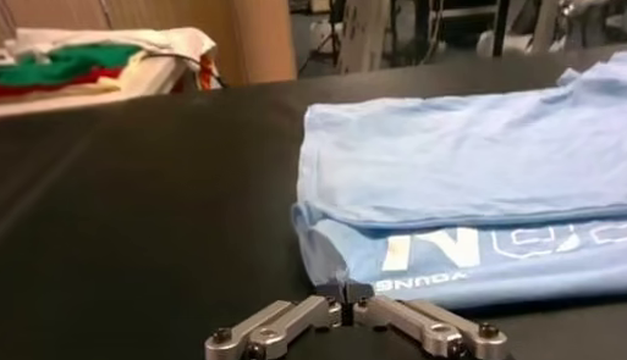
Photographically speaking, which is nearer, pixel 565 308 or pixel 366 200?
pixel 565 308

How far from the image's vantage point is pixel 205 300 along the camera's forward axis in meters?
0.269

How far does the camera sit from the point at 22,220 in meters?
0.399

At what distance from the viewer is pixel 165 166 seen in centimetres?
45.9

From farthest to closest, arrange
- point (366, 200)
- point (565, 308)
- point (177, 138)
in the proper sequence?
point (177, 138) → point (366, 200) → point (565, 308)

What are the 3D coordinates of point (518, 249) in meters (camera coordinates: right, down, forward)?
(0.136, 0.046, 0.259)

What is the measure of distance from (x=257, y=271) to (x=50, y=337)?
5.46 inches

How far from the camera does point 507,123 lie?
1.354 ft

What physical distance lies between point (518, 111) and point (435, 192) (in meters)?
0.180

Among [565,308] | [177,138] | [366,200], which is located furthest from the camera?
[177,138]

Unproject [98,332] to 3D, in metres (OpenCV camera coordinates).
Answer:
(-0.139, 0.099, 0.260)

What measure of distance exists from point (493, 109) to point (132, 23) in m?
1.584

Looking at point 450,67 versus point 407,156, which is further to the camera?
point 450,67

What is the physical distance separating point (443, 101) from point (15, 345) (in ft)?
1.463

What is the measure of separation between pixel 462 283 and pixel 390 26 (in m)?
2.394

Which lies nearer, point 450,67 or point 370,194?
point 370,194

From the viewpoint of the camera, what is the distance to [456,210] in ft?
0.988

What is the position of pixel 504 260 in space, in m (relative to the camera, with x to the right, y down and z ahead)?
(0.123, 0.052, 0.252)

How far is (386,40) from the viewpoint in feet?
8.118

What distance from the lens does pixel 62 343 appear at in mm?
256

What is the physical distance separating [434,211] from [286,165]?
0.170m

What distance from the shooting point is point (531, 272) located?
0.238m

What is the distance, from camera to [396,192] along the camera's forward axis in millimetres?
334
